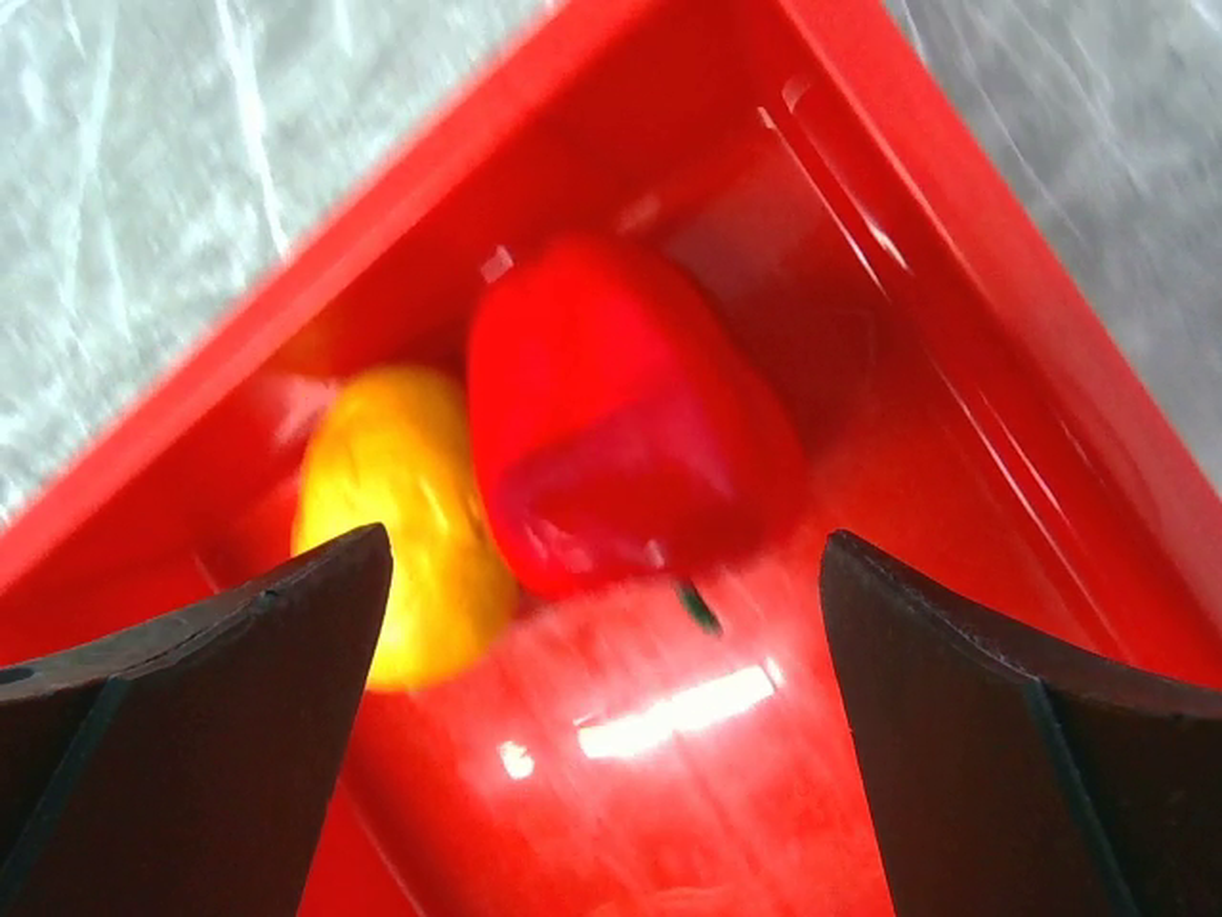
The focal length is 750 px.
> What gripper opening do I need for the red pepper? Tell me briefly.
It measures about 6.7 centimeters.
